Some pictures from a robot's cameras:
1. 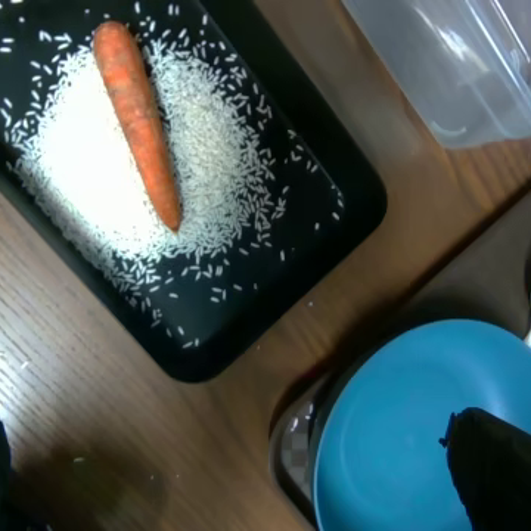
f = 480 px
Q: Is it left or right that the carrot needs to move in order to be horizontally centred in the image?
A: right
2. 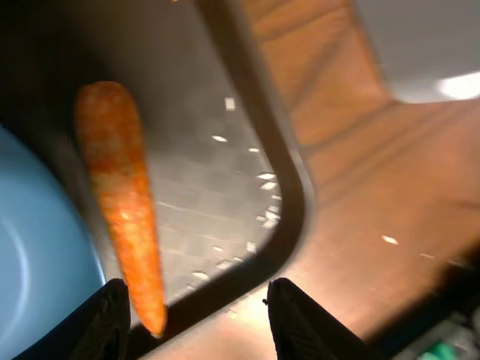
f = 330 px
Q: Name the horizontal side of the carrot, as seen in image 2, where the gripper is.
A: right
